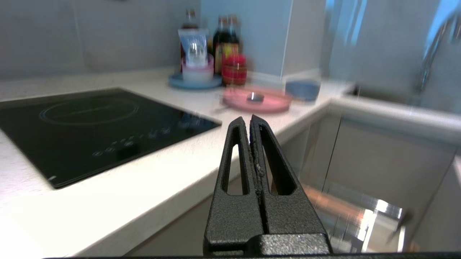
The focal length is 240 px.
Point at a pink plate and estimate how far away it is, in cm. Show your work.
Pixel: (276, 103)
Edge pixels: (222, 97), (290, 103)
Size in pixels = sqrt((290 - 222)^2 + (103 - 97)^2) = 68 px
Real size: about 18.6 cm
Distance = focal length * real size / size in pixels = 240 * 18.6 / 68 = 65.6 cm
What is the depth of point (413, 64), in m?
1.127
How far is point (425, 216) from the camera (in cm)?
72.8
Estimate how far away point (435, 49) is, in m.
1.064
